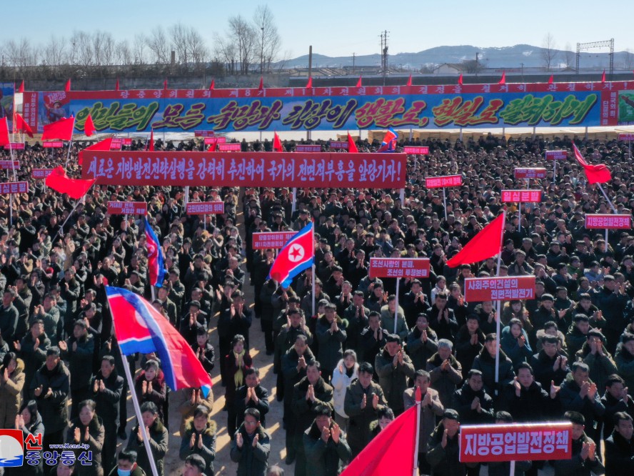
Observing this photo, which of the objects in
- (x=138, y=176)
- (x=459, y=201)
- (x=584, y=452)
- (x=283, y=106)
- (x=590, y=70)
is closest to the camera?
(x=584, y=452)

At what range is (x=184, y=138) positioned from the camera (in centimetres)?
3598

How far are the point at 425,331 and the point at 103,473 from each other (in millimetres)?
3619

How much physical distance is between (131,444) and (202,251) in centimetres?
553

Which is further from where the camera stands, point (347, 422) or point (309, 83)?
point (309, 83)

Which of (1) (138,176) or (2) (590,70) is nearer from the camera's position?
(1) (138,176)

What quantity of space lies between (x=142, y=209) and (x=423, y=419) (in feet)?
24.1

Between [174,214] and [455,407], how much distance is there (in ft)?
31.1

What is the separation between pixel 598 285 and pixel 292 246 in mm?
4391

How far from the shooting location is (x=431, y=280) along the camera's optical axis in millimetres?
10694

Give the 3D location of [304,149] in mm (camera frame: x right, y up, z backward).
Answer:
(-361, 2566, -20341)

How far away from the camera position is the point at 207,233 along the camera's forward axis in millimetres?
12313

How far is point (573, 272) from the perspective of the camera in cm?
1122

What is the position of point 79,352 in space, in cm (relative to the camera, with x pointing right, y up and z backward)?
(-255, -123, -756)

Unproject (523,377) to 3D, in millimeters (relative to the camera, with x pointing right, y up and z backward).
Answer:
(1955, -1320, -6680)

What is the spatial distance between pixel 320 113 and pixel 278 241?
2142cm

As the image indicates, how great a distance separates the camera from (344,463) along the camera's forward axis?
601 centimetres

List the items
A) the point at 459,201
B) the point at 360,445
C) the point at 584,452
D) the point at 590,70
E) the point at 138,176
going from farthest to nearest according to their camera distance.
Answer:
the point at 590,70, the point at 459,201, the point at 138,176, the point at 360,445, the point at 584,452

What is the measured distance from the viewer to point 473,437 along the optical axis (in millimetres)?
4696

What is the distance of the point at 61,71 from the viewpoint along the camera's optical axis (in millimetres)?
52970

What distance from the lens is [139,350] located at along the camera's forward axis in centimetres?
523

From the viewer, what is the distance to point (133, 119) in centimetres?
3019

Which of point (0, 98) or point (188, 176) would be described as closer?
point (188, 176)
